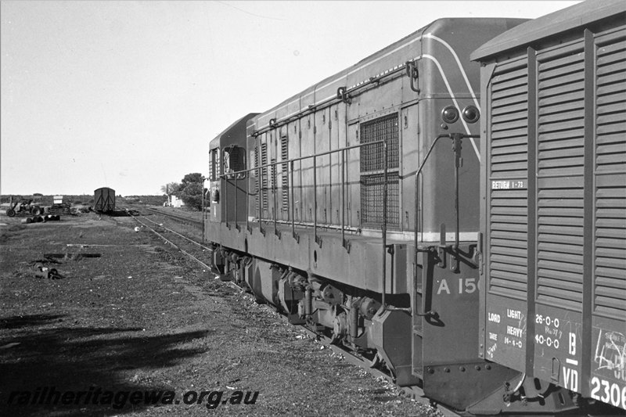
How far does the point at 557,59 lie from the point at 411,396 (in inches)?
143

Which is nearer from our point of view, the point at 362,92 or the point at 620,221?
the point at 620,221

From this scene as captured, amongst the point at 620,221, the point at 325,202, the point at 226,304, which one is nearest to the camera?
the point at 620,221

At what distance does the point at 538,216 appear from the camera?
460 centimetres

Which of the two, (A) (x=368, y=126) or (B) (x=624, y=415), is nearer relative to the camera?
(B) (x=624, y=415)

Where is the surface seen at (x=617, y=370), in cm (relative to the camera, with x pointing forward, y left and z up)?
(386, -199, -106)

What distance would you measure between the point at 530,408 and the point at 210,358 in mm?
4136

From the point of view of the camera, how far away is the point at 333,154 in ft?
29.7

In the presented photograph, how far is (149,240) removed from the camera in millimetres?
29781

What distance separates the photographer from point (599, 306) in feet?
13.3

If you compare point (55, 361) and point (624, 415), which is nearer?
point (624, 415)

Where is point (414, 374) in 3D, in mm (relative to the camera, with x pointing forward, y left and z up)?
(5762, -989, -1619)

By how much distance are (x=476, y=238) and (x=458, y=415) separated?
70.4 inches

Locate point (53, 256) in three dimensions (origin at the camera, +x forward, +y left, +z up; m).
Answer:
(21.09, 9.27, -1.71)

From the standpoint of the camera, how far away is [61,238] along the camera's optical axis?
3112 cm

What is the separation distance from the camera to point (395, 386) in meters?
6.56

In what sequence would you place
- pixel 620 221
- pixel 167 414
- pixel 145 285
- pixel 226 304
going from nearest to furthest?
1. pixel 620 221
2. pixel 167 414
3. pixel 226 304
4. pixel 145 285

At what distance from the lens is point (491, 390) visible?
562 cm

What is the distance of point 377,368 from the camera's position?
23.5 ft

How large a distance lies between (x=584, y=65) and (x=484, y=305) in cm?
218

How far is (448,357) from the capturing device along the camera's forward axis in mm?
5598

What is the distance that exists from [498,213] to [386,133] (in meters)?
2.55

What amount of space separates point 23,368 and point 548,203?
6509 mm
